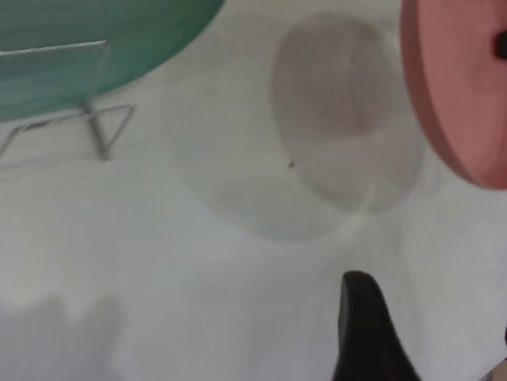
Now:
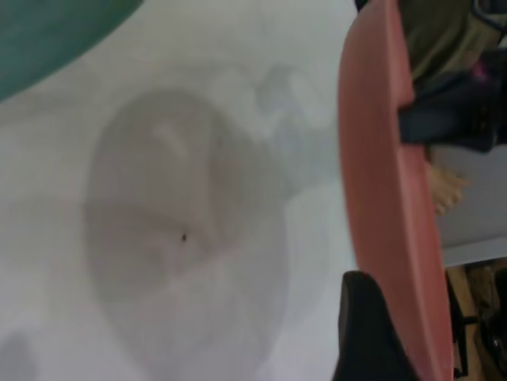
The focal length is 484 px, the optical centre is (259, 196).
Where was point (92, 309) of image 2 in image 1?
[214, 215]
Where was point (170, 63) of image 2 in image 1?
[282, 39]
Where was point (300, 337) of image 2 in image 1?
[393, 265]
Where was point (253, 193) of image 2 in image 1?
[354, 143]
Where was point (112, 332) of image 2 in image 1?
[227, 232]
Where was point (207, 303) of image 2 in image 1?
[303, 224]
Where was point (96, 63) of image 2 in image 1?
[223, 46]
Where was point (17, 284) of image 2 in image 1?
[167, 192]
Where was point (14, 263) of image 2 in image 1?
[165, 179]
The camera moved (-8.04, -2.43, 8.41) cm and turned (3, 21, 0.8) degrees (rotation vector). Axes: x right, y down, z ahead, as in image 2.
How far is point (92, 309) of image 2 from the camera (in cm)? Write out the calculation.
Match in image 1: (214, 215)
Lens distortion: small
With the camera's turn undone = (214, 215) rotated by (-3, -21, -0.8) degrees = (20, 246)
Parallax in x = 20 - 92 = -72 px
Pixels from centre = 20 - 259 = -239 px
Depth = (focal length * move right - pixels from centre * move ahead) / parallax = (484 * (-8.04) - (-239) * 8.41) / (-72) = (-3891.36 - (-2009.99)) / (-72) = -1881.37 / (-72) = 26.1 cm
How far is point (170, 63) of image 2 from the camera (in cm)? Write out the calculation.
Match in image 1: (282, 39)
Lens distortion: small
With the camera's turn undone = (282, 39) rotated by (-3, -21, -0.8) degrees = (98, 60)
Parallax in x = 98 - 170 = -72 px
Pixels from centre = 98 - 259 = -161 px
Depth = (focal length * move right - pixels from centre * move ahead) / parallax = (484 * (-8.04) - (-161) * 8.41) / (-72) = (-3891.36 - (-1354.01)) / (-72) = -2537.35 / (-72) = 35.2 cm
